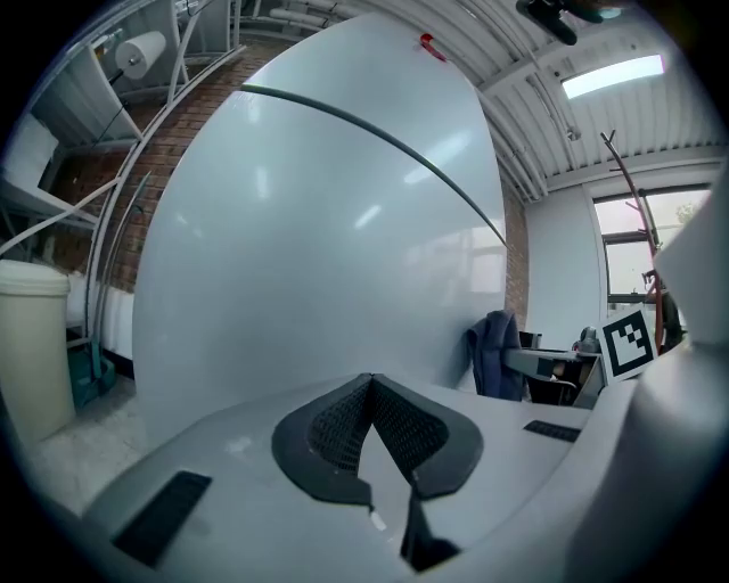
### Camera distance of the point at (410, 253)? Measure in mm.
175 mm

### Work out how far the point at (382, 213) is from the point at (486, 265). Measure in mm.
222 mm

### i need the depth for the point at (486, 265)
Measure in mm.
265 mm

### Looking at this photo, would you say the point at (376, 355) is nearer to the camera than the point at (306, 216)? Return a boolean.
false

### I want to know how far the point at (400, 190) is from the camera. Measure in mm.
167 mm

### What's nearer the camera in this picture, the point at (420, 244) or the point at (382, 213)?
the point at (382, 213)

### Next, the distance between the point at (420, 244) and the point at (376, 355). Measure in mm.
126 mm

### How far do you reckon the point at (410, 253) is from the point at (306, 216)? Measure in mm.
106 mm

